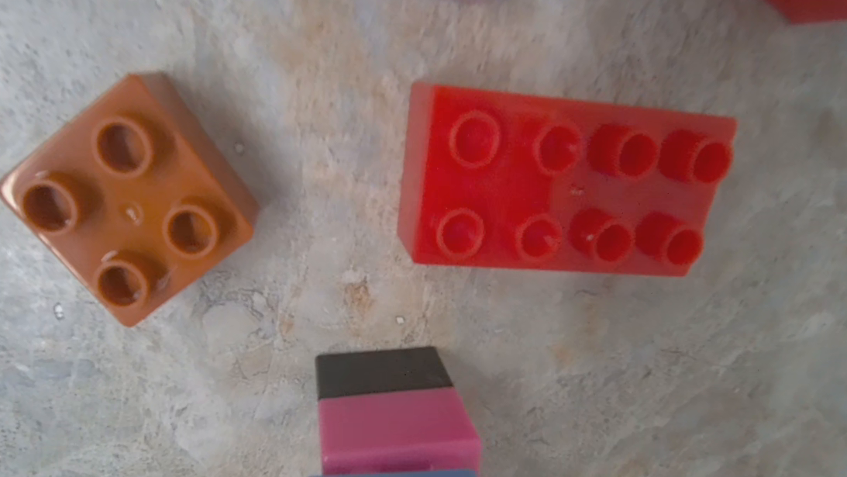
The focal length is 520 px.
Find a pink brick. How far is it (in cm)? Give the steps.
Pixel: (405, 431)
Endpoints: (320, 432), (474, 429)
Apparent size = sqrt((474 - 320)^2 + (432 - 429)^2) = 154 px
True size ≈ 3.2 cm
Depth = focal length * true size / apparent size = 520 * 3.2 / 154 = 10.8 cm
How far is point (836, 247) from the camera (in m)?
0.146
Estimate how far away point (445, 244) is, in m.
0.102
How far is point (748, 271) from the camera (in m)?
0.145
